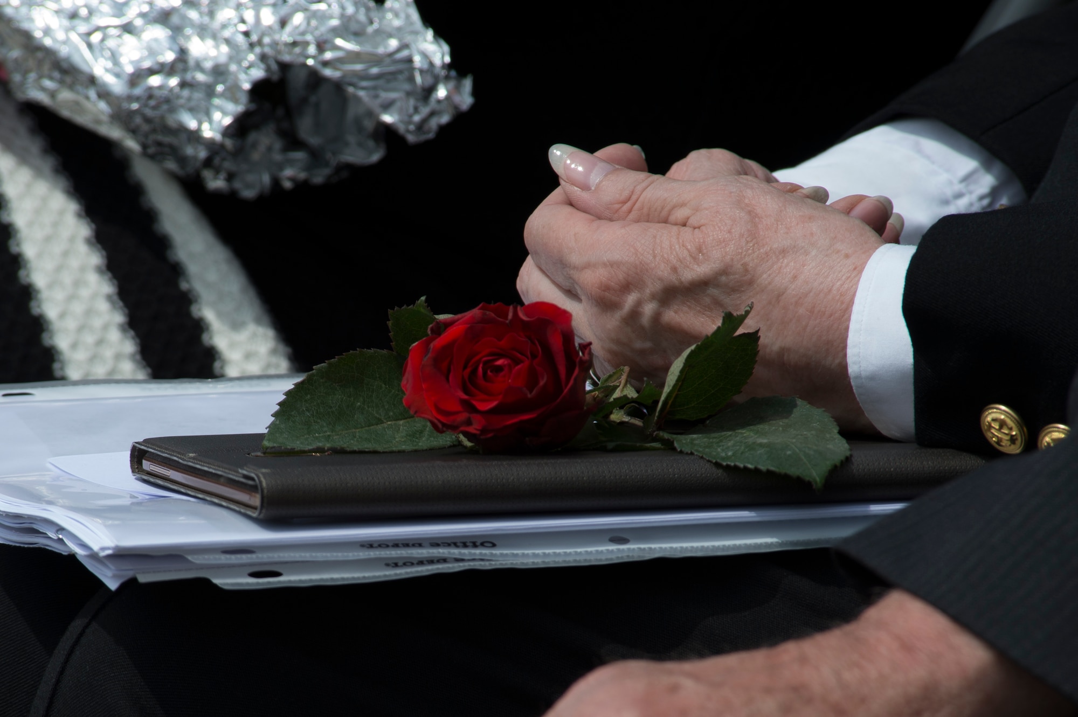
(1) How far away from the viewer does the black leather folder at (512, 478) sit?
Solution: approx. 14.7 inches
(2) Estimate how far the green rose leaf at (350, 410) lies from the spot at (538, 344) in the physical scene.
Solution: approx. 2.7 inches
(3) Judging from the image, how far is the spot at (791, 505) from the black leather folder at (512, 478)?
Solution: approx. 3.6 inches
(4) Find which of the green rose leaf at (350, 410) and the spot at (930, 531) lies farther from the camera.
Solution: the green rose leaf at (350, 410)
